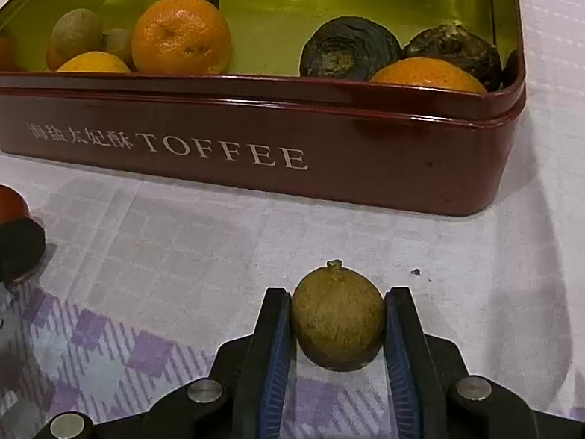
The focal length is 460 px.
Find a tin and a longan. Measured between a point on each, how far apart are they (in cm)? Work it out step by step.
Tin: at (250, 164), depth: about 14.5 cm
Longan: at (337, 313), depth: about 10.8 cm
Offset in the image plane: about 4.7 cm
Depth offset = 14.5 - 10.8 = 3.7 cm
Distance = sqrt(offset in the image plane^2 + depth offset^2) = sqrt(4.7^2 + 3.7^2) = 6.0 cm
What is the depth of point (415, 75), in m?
0.127
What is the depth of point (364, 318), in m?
0.110
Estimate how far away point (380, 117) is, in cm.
11.6
